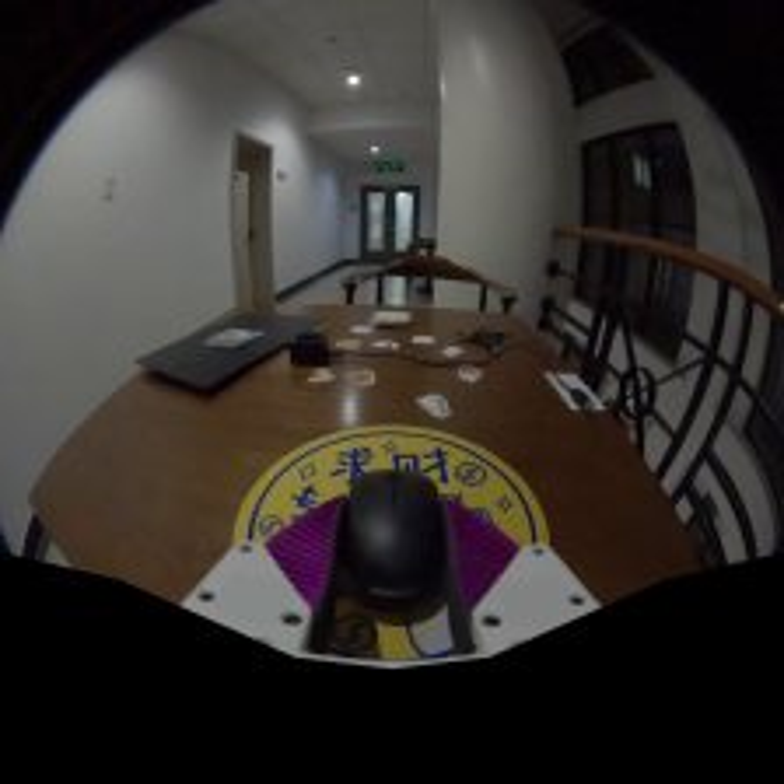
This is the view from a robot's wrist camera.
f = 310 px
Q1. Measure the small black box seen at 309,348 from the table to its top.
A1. 1.2 inches

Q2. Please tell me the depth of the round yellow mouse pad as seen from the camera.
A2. 9.1 inches

